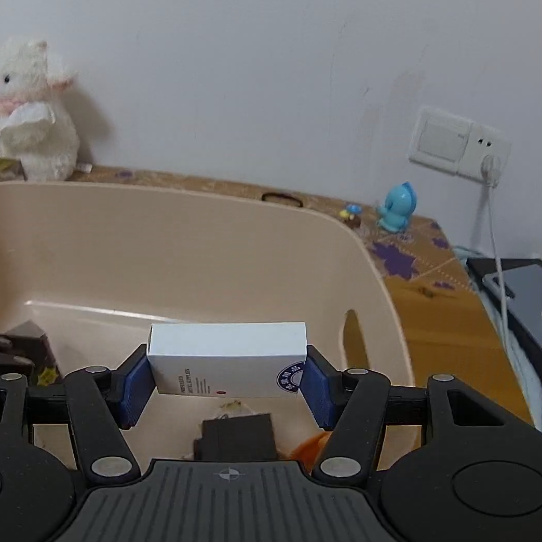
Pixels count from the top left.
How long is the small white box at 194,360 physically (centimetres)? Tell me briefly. It comes to about 5.1 cm.
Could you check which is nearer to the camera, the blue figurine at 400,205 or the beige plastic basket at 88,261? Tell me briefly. The beige plastic basket.
